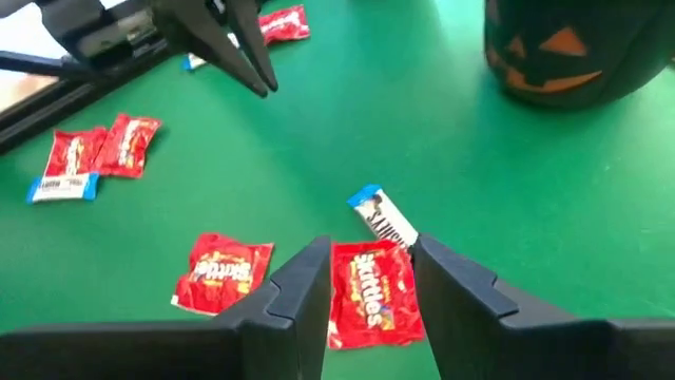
Question: How wide is the white-and-blue bar where the fingers would close on it (centimeters)? Just the number.
Answer: 3.0

Question: Please tell me the depth of the red packet as seen from the camera. Answer in centimeters. Just the number.
Answer: 26.0

